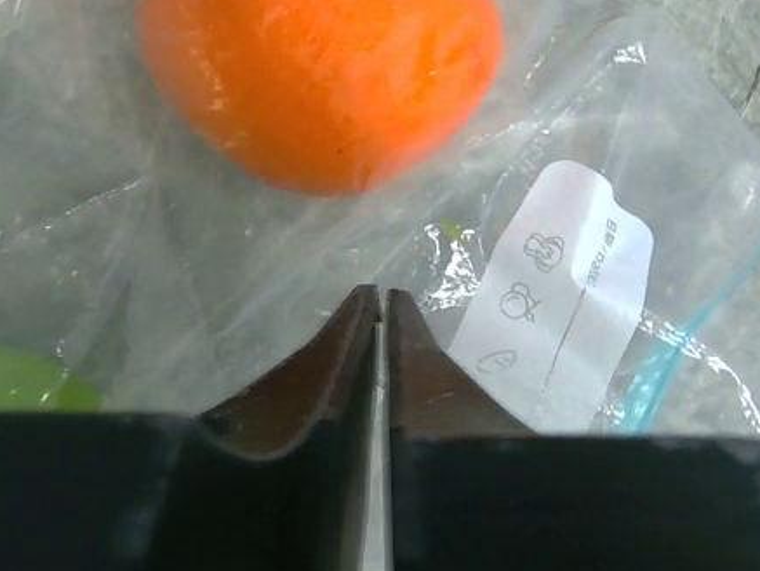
The orange — how far ahead of the fingertips along the approach axis (m)? Format: JSON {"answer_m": 0.024}
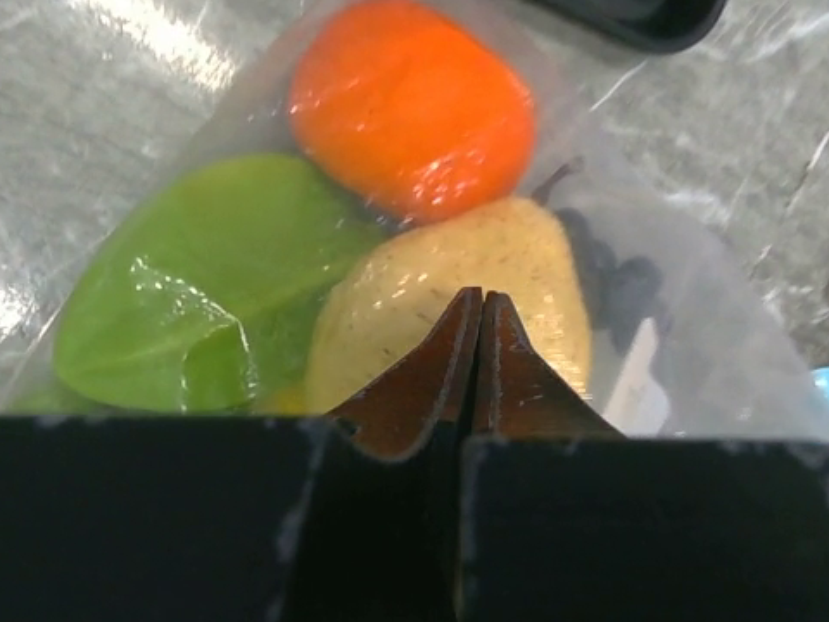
The orange at [410, 113] — how far ahead of the fingertips along the approach axis (m)? Format: JSON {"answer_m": 0.057}
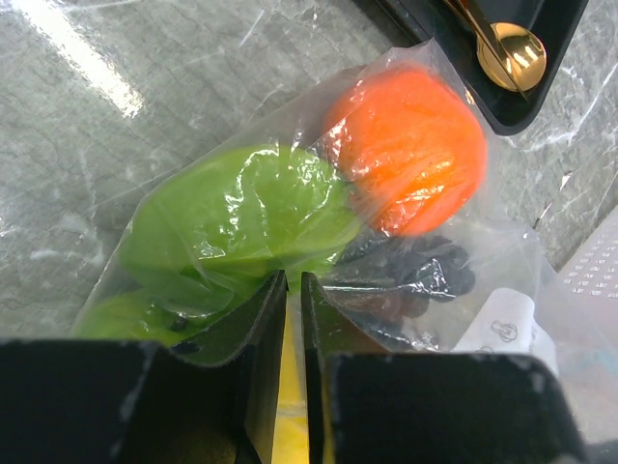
The orange — how far ahead of the fingertips along the approach axis (m)? Format: JSON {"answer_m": 0.037}
